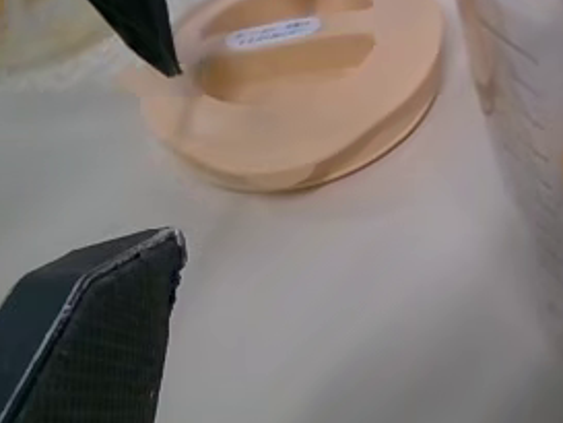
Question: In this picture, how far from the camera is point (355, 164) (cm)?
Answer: 30.4 centimetres.

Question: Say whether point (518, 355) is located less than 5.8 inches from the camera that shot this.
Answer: No.

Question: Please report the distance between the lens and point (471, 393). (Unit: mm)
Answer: 228 millimetres.

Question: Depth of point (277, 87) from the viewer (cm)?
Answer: 33.1 centimetres.

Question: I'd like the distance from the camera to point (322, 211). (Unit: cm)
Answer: 29.9 centimetres.

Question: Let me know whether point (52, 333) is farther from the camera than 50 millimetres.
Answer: Yes.

